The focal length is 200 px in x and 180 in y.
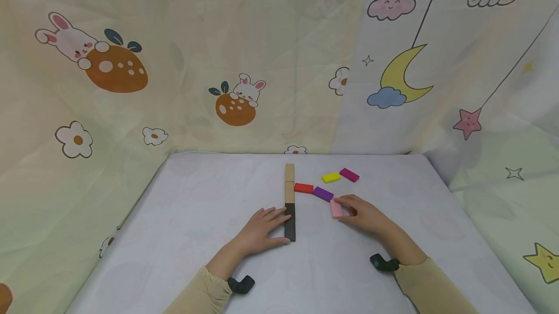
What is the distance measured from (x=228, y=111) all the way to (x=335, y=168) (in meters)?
0.424

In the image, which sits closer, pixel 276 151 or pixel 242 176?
pixel 242 176

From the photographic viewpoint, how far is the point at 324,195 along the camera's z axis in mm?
640

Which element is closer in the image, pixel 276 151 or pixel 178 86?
pixel 178 86

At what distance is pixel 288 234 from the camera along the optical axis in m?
0.550

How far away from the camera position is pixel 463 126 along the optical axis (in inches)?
24.49

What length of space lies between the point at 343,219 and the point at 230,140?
18.93 inches

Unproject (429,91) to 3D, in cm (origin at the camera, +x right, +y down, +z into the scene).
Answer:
(44.3, -21.3, 59.6)

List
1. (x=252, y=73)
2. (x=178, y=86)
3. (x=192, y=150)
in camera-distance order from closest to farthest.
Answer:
(x=252, y=73) → (x=178, y=86) → (x=192, y=150)

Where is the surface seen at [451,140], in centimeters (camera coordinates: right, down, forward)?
(57.3, -5.9, 67.3)

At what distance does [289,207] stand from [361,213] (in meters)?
0.203

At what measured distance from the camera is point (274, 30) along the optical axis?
482 millimetres

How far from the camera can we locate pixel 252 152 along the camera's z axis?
80.2 cm

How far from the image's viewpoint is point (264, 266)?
49.6 centimetres

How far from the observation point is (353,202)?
0.569 m

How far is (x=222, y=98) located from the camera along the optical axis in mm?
615

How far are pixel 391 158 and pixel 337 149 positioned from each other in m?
0.208

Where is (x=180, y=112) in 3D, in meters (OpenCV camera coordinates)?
(-0.323, -0.163, 0.676)

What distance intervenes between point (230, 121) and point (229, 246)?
41.7 centimetres

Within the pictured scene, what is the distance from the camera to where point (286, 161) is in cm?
76.1

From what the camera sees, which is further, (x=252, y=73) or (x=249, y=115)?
(x=249, y=115)

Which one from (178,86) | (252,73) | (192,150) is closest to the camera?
(252,73)

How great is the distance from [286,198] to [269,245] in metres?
0.169
